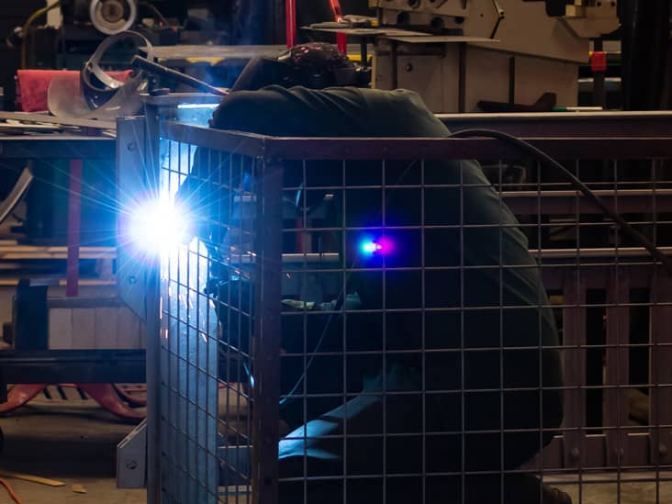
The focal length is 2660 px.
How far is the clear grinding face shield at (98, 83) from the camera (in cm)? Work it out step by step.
Opposite edges: (54, 115), (150, 42)
Physical size: about 34.3 cm
Apparent size = sqrt((150 - 54)^2 + (115 - 42)^2) = 121 px
Depth = focal length * physical size / apparent size = 2660 * 34.3 / 121 = 754.0 cm
